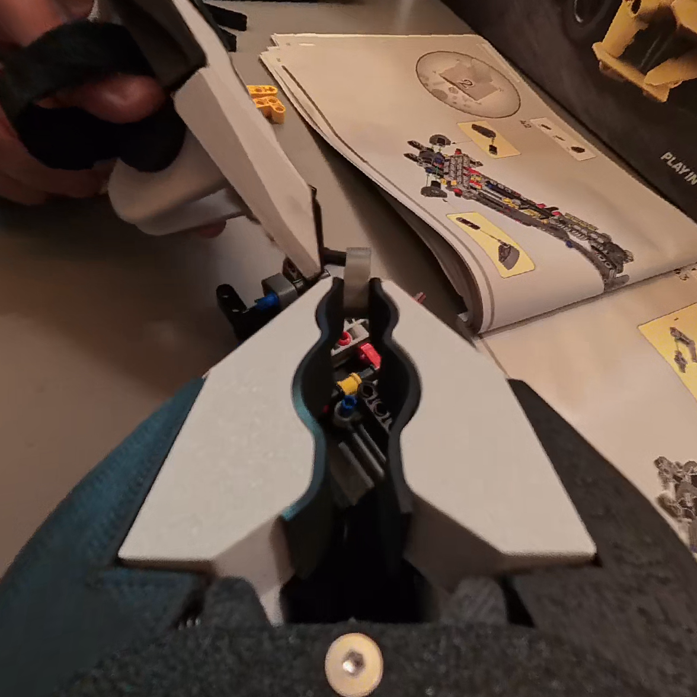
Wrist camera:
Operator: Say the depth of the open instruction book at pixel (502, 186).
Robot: About 28.1 cm
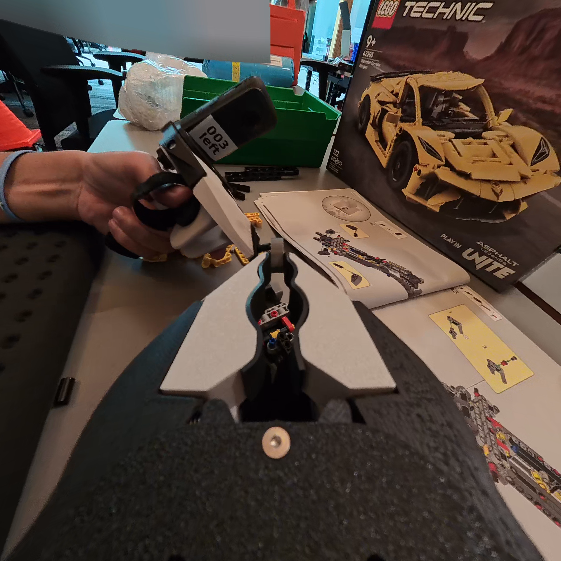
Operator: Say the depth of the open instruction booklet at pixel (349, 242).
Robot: About 32.2 cm
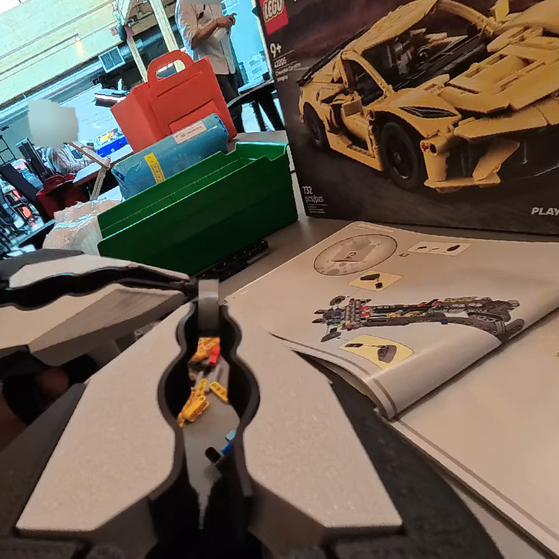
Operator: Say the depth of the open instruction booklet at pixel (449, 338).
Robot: About 25.6 cm
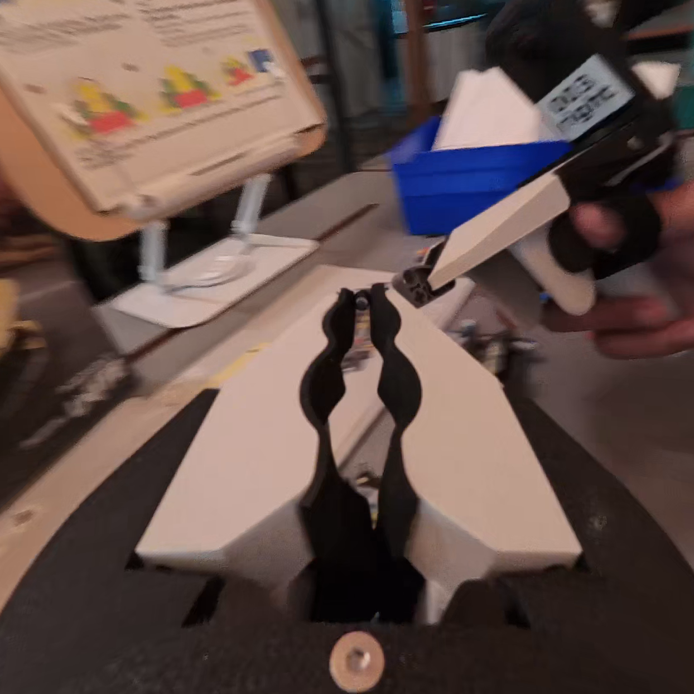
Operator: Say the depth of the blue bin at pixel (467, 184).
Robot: About 49.7 cm
